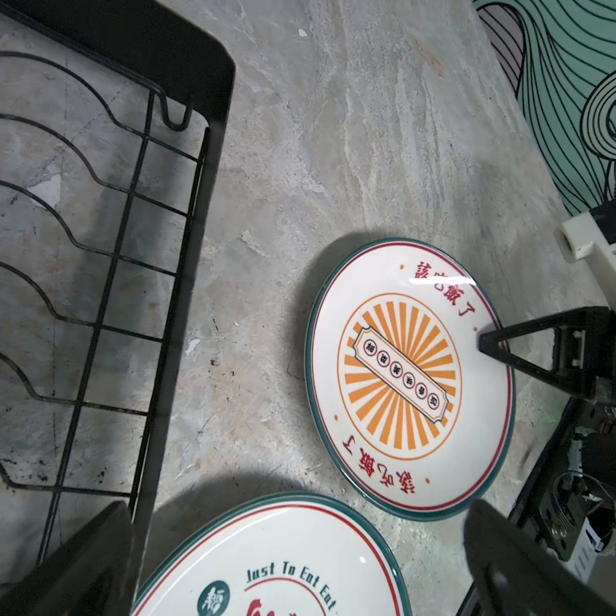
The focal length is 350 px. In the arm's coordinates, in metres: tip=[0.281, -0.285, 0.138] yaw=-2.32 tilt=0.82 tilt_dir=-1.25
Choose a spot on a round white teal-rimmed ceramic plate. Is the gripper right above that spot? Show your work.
Round white teal-rimmed ceramic plate: pixel (292, 555)
Spot straight below the gripper: (200, 450)
Offset right in the picture: about 0.060 m
Offset up in the picture: about -0.062 m
Picture right, in the arm's axes = (cos(yaw), sin(yaw)) = (cos(-2.32), sin(-2.32)) = (-0.681, -0.732)
Picture up, in the arm's axes = (-sin(yaw), cos(yaw)) = (0.732, -0.681)
Move = offset right * picture right + offset up * picture up = 0.060 * (-0.681, -0.732) + (-0.062) * (0.732, -0.681) = (-0.086, -0.002) m
Goal = tip + move = (0.281, -0.285) + (-0.086, -0.002) = (0.195, -0.287) m
Distance to move = sqrt((-0.086)^2 + (-0.002)^2) = 0.086 m
Lined up (within 0.02 m)? 0.086 >= 0.02, so no
